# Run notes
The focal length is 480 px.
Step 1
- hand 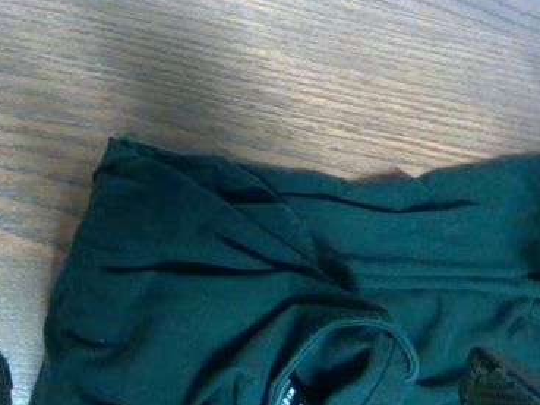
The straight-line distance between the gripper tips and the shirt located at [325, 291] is 15.2 cm.
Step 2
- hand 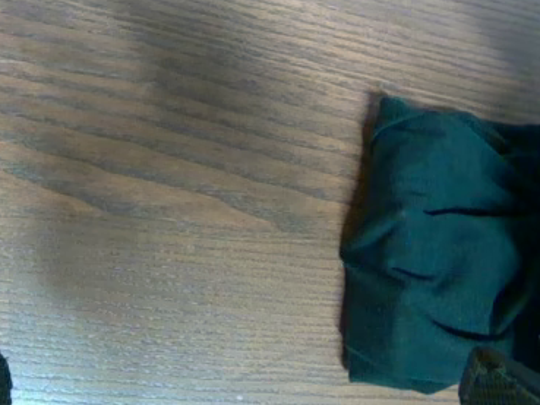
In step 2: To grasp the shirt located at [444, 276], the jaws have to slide right.
